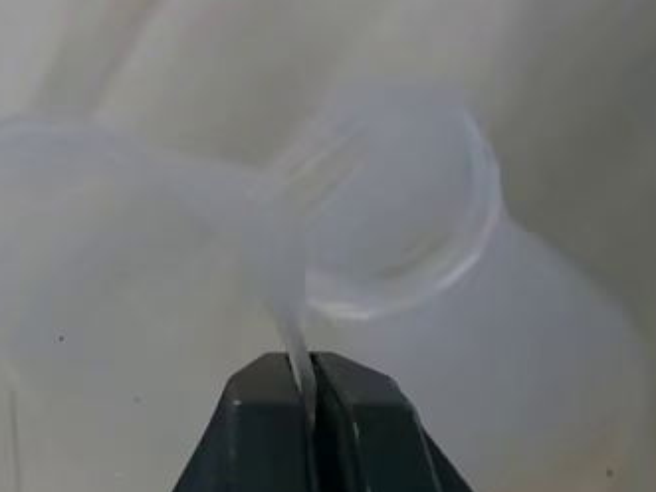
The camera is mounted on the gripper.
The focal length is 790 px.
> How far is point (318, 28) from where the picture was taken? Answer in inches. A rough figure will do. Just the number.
13
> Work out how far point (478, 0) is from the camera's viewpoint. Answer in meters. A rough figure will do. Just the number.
0.30
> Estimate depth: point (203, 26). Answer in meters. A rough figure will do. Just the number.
0.37
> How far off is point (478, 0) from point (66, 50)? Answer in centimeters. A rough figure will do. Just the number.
22
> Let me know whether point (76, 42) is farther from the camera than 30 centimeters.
yes
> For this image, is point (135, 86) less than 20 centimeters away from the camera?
no
